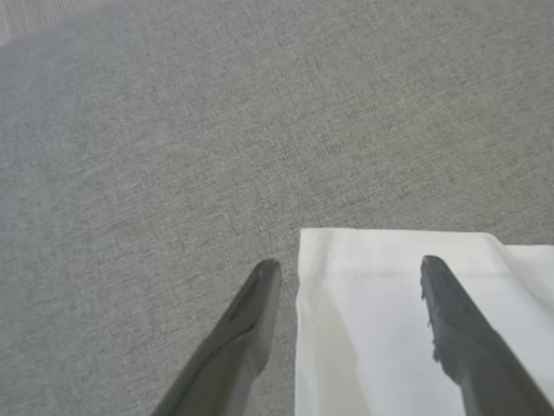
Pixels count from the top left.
the spot at pixel x=280, y=146 observed depth	14.4 centimeters.
closest to lens, the spot at pixel x=76, y=231 or the spot at pixel x=11, y=32	The spot at pixel x=76, y=231.
viewer distance to the spot at pixel x=470, y=151	12.9 centimeters.
